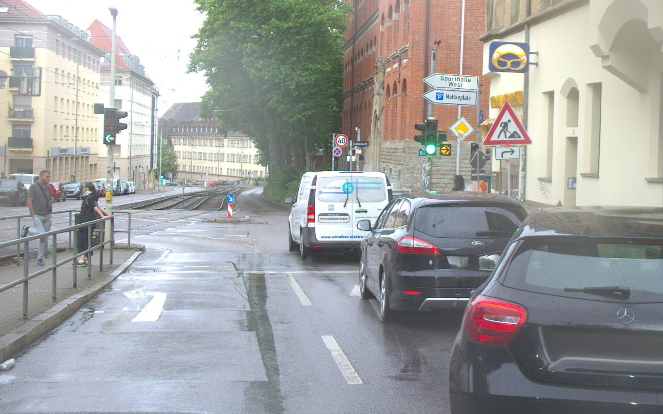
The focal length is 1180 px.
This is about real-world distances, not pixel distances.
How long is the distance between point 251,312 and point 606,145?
10.8 meters

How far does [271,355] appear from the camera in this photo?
10.8 meters

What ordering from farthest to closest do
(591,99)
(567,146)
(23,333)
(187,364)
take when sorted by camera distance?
(567,146) → (591,99) → (23,333) → (187,364)

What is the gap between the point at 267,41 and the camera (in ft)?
256

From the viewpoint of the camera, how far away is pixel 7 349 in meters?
9.96

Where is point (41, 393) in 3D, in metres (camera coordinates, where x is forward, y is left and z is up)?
(8.72, 2.12, -1.40)

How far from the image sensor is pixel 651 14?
17.2 meters

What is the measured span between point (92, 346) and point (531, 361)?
6.47m

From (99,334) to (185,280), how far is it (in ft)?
24.0

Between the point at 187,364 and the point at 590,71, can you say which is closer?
the point at 187,364

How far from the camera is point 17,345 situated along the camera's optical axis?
33.9 ft

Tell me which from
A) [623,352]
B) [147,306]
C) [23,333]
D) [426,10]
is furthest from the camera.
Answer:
[426,10]

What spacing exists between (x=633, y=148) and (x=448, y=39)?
33.2m

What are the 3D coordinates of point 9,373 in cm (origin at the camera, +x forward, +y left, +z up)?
(954, 258, -137)

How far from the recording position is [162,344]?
37.4 ft

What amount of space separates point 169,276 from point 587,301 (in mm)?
15092

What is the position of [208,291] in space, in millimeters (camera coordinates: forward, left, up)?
(17402, 1773, -1294)

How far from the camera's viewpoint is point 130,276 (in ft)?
65.9

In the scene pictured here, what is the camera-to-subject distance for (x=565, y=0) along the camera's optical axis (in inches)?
1006

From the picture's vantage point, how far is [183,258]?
82.8 feet

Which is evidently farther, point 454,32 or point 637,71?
point 454,32

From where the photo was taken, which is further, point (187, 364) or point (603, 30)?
point (603, 30)

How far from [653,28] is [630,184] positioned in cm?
325
